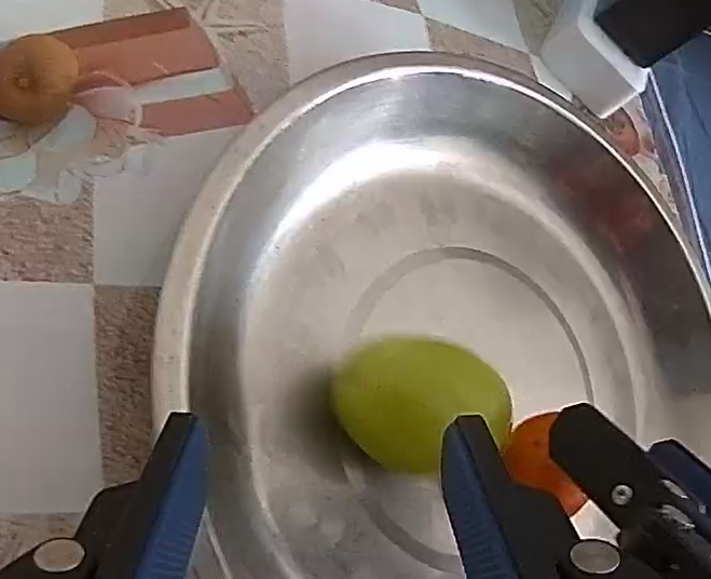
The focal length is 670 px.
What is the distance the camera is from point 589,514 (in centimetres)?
22.8

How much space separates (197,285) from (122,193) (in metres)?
0.051

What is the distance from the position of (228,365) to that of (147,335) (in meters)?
0.024

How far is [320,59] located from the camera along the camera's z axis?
23.2 cm

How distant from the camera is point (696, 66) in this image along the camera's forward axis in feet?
1.318

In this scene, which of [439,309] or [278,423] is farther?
[439,309]

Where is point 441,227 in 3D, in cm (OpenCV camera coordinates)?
(3.1, -2.2, 23.6)

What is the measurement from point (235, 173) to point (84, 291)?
0.053 meters

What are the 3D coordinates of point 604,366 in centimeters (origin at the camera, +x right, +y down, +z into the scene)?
(10.2, 3.2, 25.8)

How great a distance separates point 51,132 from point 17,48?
2.9 centimetres

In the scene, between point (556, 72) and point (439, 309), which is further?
point (556, 72)

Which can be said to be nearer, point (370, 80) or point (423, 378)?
point (423, 378)

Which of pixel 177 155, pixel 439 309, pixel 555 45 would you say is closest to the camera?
pixel 177 155

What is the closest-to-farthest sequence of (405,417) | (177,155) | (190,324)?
(190,324), (405,417), (177,155)

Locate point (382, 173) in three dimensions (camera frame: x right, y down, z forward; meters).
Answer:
(0.009, -0.040, 0.225)

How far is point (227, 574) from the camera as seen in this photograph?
0.443 ft

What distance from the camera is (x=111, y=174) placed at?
0.183 metres

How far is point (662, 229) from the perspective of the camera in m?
0.259

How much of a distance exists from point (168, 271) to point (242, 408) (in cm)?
4.9

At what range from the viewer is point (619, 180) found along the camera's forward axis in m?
0.257

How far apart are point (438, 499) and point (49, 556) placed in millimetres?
149

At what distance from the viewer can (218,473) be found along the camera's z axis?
0.162 m

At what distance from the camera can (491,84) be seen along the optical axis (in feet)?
0.747
